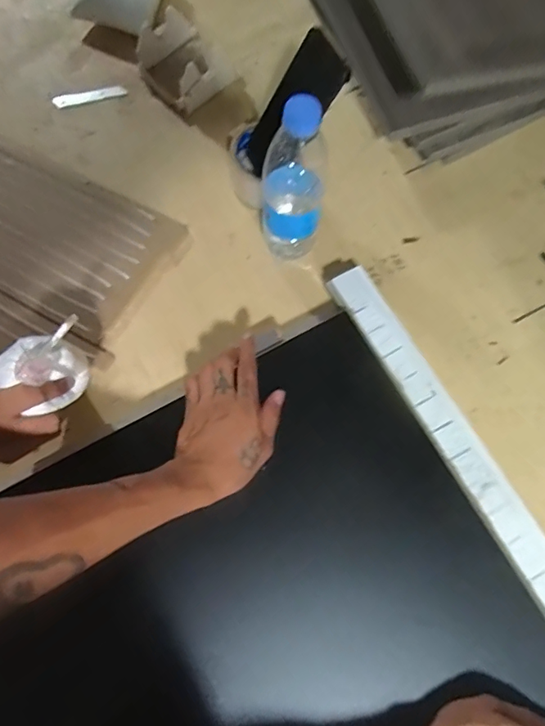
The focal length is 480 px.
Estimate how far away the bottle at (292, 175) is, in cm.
50.7
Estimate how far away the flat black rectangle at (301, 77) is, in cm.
54.1
